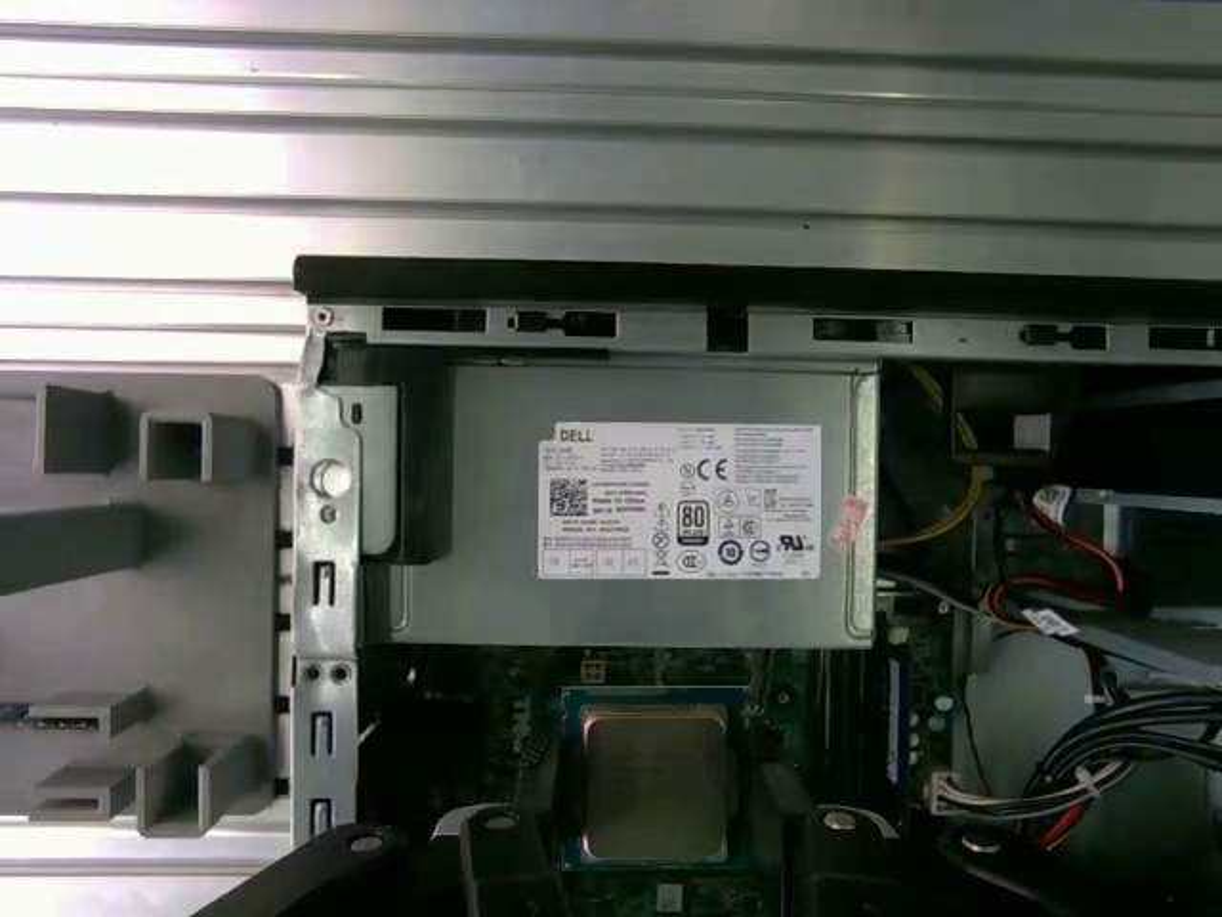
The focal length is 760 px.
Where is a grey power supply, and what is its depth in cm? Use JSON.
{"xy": [631, 505], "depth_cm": 20.7}
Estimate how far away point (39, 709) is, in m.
0.327
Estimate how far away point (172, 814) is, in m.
0.323
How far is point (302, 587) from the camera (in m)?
0.191
